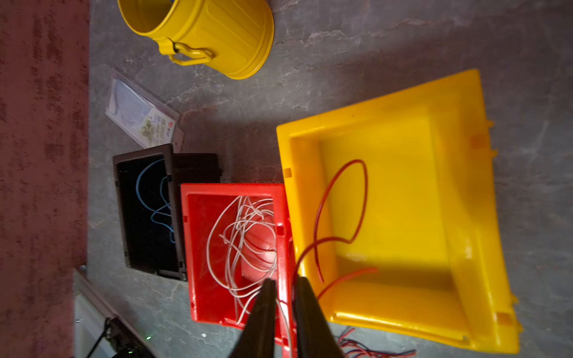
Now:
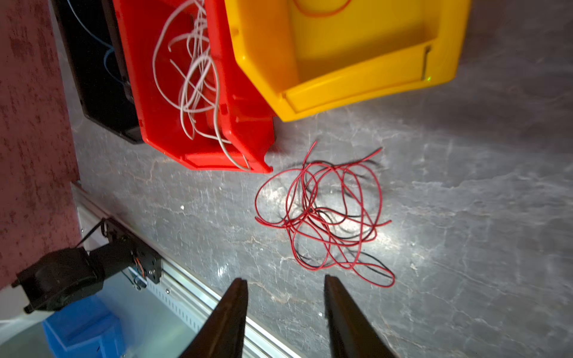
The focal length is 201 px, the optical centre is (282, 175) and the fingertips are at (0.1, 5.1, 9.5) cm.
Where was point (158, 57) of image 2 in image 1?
[211, 243]
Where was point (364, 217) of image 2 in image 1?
out of view
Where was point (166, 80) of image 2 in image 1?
[216, 257]
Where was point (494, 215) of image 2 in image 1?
out of view
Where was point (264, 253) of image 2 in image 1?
out of view
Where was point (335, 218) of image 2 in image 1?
out of view
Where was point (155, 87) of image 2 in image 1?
[208, 271]
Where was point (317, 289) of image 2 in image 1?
out of view
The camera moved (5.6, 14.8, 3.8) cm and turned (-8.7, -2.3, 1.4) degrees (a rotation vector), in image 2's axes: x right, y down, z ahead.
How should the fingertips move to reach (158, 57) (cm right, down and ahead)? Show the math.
Same point in image 1: (211, 243)
Lens distortion: small, but non-square pixels can throw off triangulation
Depth by eye ≈ 20.9 cm
Right of the camera ≈ -12.9 cm
Down from the camera ≈ -11.4 cm
Offset = (right, down, depth) - fingertips = (-12.9, -11.4, 20.9) - (0.1, 5.1, 9.5) = (-13.0, -16.5, 11.4) cm
Is that point where the fingertips would close? no
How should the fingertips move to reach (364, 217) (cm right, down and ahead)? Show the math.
Same point in image 1: out of view, so can't triangulate
Depth by eye ≈ 19.5 cm
Right of the camera ≈ 8.0 cm
Down from the camera ≈ 3.8 cm
Offset = (right, down, depth) - fingertips = (8.0, 3.8, 19.5) - (0.1, 5.1, 9.5) = (7.9, -1.3, 10.0) cm
Is that point where the fingertips would close? no
